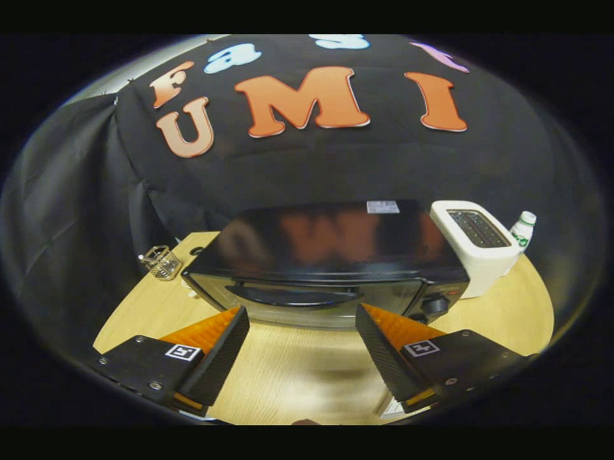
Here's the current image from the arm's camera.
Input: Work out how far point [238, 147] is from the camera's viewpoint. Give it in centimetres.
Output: 59.3 cm
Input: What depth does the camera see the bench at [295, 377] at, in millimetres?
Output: 271 mm
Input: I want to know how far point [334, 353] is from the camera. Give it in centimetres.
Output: 30.1 cm
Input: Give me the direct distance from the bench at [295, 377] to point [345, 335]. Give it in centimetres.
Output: 12.8 cm
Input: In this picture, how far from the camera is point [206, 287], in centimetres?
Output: 29.6 cm
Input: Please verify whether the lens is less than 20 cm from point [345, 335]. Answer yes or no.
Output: No
